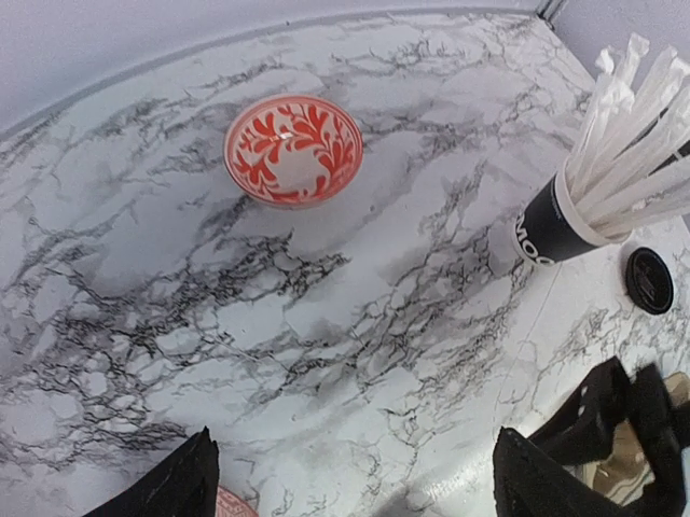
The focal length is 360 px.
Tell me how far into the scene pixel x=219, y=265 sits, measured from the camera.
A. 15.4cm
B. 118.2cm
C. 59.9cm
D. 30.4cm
D
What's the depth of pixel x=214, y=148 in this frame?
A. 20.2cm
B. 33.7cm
B
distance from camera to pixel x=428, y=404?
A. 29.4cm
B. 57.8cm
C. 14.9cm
A
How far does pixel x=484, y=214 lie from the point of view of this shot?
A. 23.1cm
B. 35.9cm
B
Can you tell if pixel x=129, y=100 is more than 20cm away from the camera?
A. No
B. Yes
B
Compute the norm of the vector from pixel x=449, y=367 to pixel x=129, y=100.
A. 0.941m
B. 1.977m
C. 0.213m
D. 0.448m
D
